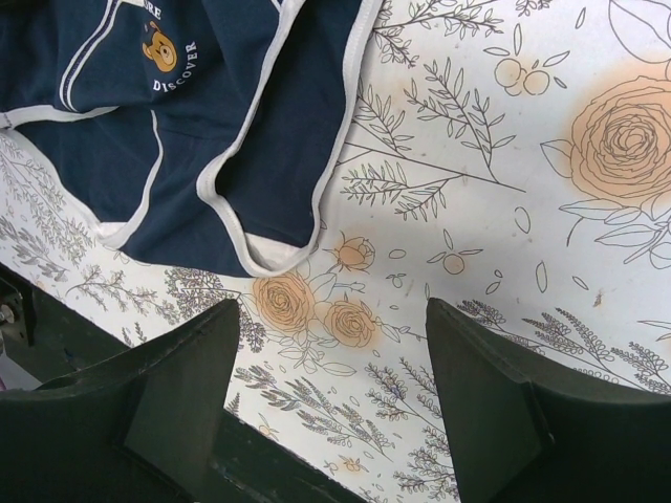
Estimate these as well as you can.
range to the navy cloth at (178, 65) from gripper tips ... 12 centimeters
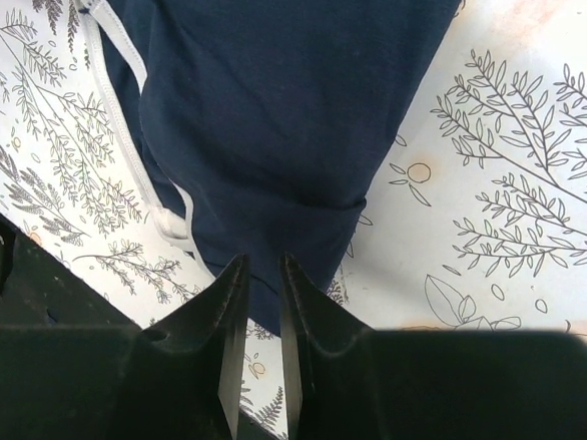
range to the navy cloth at (284, 70) from gripper tips ... 7 centimeters
